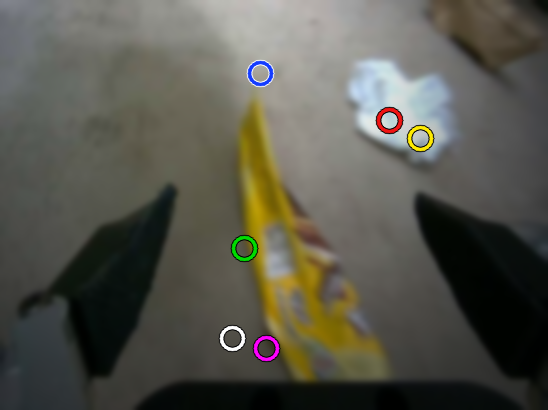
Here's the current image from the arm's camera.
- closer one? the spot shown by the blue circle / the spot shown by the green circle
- the spot shown by the green circle
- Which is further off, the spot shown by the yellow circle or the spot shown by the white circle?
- the spot shown by the yellow circle
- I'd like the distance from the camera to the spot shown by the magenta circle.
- 7.2 inches
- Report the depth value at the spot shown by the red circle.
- 12.5 inches
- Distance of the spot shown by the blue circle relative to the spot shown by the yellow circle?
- 7.5 inches
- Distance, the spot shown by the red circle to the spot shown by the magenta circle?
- 9.5 inches
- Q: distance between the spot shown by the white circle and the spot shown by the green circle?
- 2.0 inches
